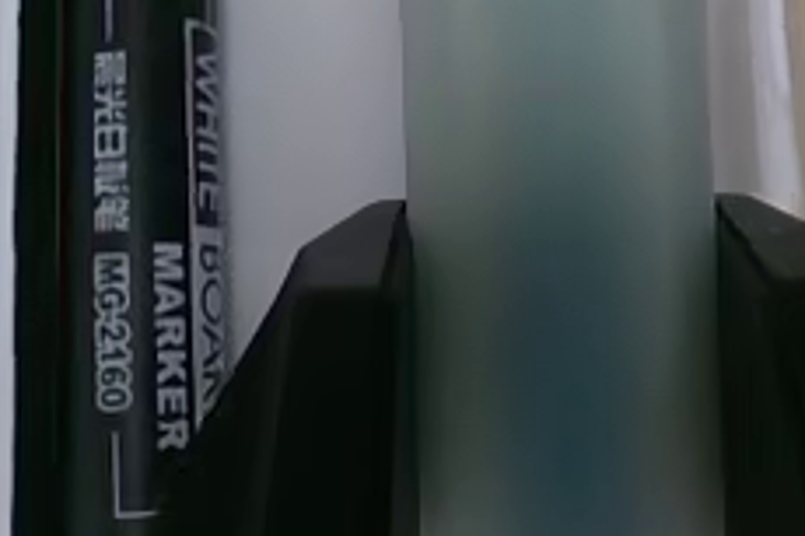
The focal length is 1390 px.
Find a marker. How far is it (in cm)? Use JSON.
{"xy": [145, 159], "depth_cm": 15.3}
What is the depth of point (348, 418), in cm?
8.7
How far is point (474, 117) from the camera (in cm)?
10.9
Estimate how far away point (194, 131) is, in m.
0.16
